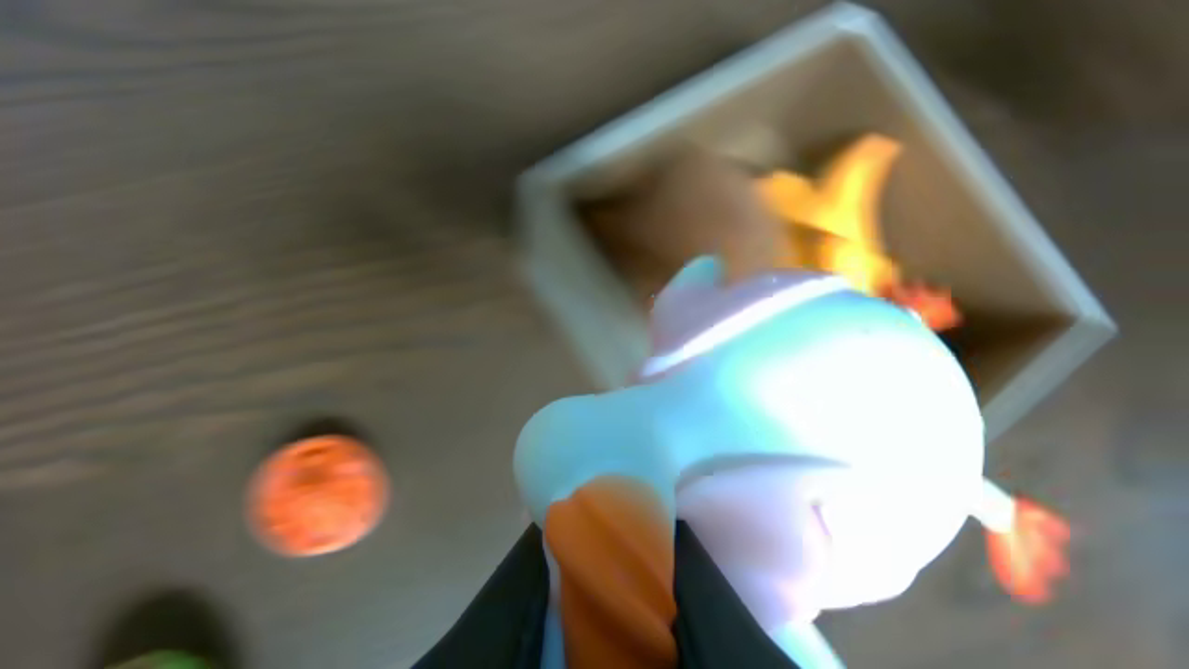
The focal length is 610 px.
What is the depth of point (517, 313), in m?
0.33
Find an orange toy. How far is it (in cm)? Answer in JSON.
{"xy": [320, 484], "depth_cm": 27.0}
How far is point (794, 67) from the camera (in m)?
0.29
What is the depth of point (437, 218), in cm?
33.3
